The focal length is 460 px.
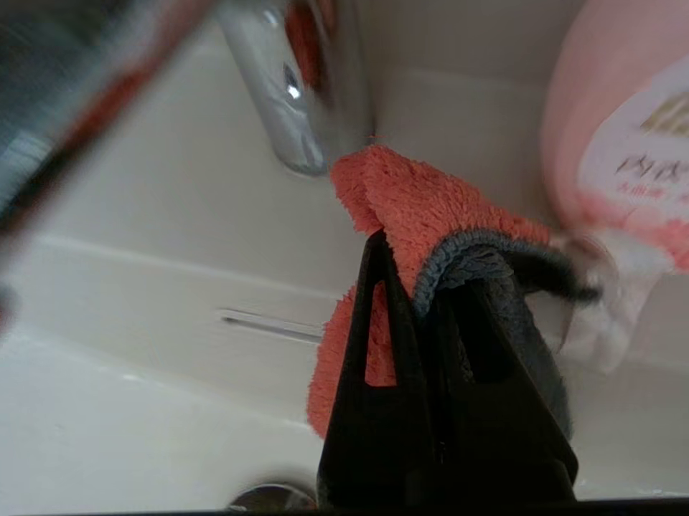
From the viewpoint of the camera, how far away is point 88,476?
293 millimetres

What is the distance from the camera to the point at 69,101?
0.274 ft

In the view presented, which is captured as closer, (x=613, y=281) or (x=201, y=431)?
(x=613, y=281)

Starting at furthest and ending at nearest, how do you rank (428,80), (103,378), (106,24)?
(103,378) → (428,80) → (106,24)

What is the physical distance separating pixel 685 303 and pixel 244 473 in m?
0.251

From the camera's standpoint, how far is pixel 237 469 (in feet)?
0.940

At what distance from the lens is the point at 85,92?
0.085 m

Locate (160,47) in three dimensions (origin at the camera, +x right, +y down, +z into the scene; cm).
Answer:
(-3.6, -4.1, 9.3)

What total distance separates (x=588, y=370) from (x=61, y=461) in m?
0.309

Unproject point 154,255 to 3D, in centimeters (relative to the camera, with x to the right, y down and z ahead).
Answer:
(-8.2, -0.1, 20.7)

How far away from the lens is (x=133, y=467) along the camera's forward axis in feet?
0.962

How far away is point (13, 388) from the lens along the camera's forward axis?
0.312 metres

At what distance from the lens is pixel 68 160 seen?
0.281 feet

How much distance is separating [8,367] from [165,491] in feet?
0.436

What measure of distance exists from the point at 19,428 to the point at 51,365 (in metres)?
0.041

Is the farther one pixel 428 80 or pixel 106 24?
pixel 428 80

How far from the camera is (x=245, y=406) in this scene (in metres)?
0.298
